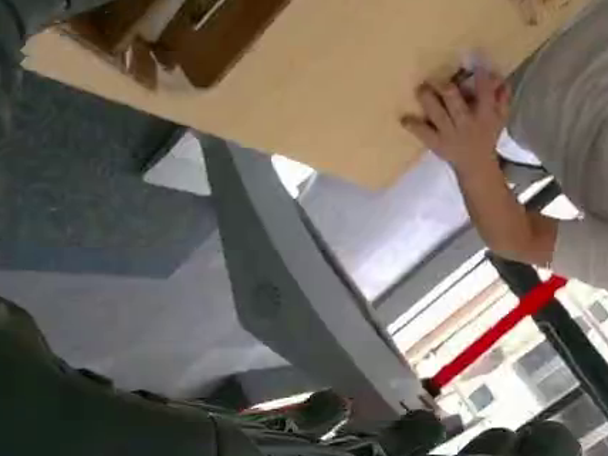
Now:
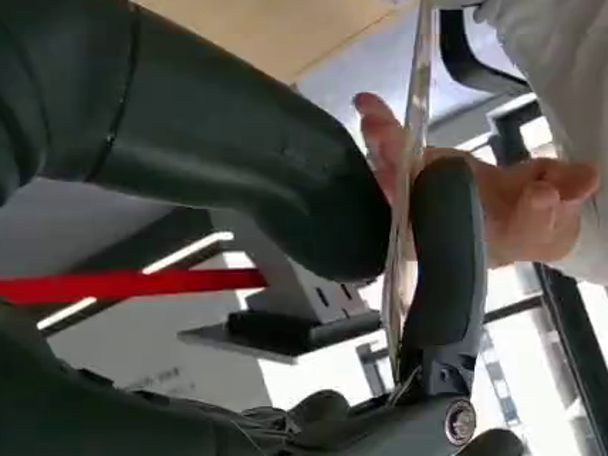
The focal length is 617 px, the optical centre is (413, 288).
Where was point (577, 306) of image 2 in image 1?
out of view
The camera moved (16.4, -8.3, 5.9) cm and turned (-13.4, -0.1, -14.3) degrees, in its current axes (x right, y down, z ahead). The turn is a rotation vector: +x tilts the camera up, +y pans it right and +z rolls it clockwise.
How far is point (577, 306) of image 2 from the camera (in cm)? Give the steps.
Match in image 1: out of view, so can't triangulate
Depth ≈ 345.5 cm
